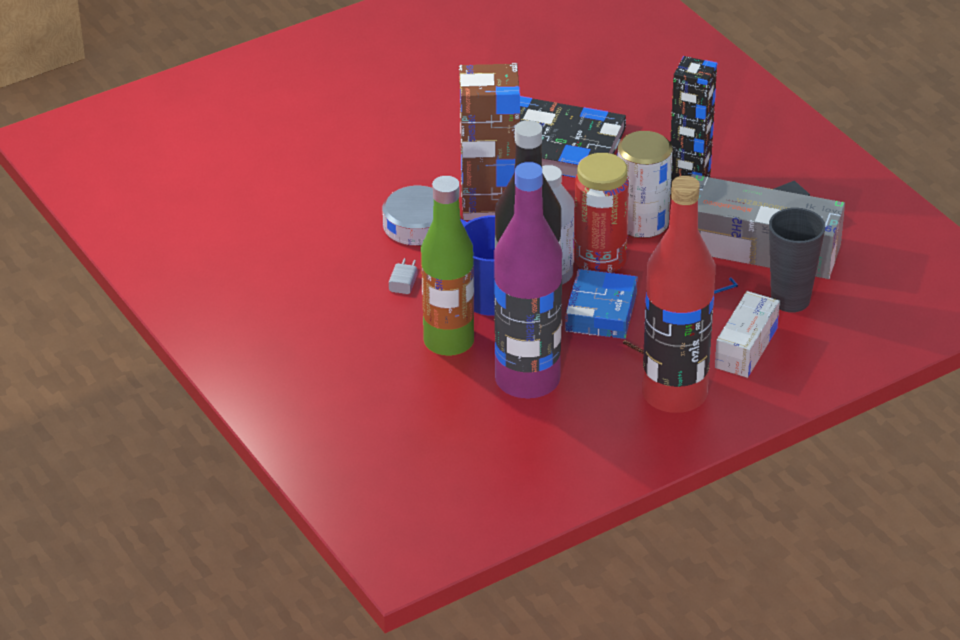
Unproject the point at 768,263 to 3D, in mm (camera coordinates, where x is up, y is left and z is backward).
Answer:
(69, -351, -3286)

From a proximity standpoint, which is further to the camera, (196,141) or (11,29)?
(11,29)

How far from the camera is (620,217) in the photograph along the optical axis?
3228mm

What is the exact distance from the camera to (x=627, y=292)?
321.3cm

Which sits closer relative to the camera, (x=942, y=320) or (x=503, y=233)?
(x=503, y=233)

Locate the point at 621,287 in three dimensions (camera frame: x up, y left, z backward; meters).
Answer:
(0.039, -0.169, -3.220)

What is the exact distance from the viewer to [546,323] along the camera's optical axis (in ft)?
10.000

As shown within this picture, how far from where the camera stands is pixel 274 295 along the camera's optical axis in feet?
10.688

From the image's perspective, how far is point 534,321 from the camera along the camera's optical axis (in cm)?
303.9

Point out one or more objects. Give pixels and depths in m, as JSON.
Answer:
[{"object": "can", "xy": [647, 182], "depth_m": 3.274}, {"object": "box", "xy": [692, 117], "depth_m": 3.311}]

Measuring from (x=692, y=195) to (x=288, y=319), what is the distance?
566mm

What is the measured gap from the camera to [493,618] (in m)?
3.889

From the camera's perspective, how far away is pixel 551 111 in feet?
11.488

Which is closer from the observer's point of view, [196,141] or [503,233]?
[503,233]

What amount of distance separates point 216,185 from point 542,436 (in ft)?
2.034

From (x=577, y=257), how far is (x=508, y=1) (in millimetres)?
589

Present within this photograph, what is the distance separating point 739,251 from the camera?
10.789ft

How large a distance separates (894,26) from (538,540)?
2.336 m
